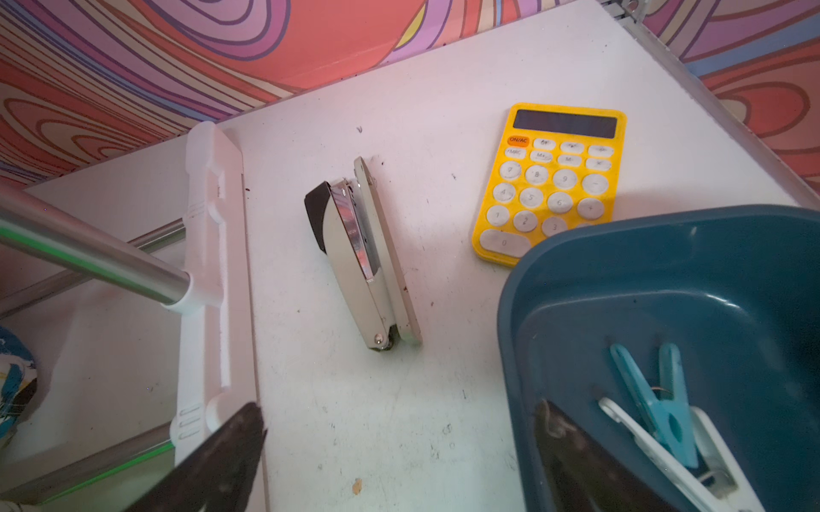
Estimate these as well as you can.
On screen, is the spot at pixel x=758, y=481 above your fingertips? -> no
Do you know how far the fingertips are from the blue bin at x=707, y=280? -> 0.199 m
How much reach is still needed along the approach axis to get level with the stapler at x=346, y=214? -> 0.159 m
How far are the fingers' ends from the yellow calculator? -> 0.202 m
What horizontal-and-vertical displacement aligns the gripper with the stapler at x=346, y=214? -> left: 0.042 m, then up: 0.012 m
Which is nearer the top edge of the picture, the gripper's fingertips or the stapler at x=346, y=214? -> the stapler at x=346, y=214
